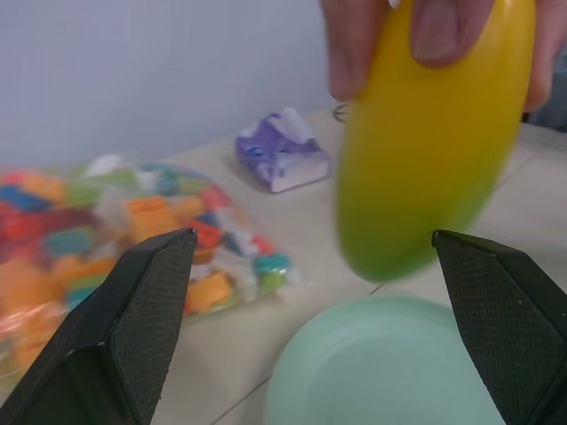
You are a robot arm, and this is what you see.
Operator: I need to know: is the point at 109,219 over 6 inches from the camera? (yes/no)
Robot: Yes
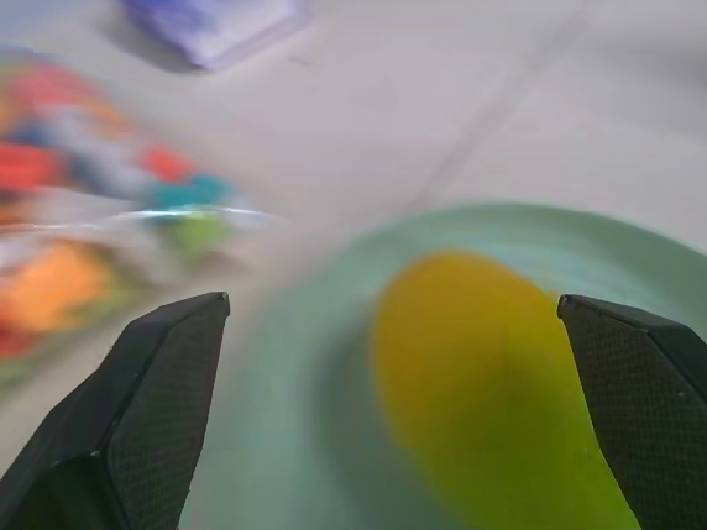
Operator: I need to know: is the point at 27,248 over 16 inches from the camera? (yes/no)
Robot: No
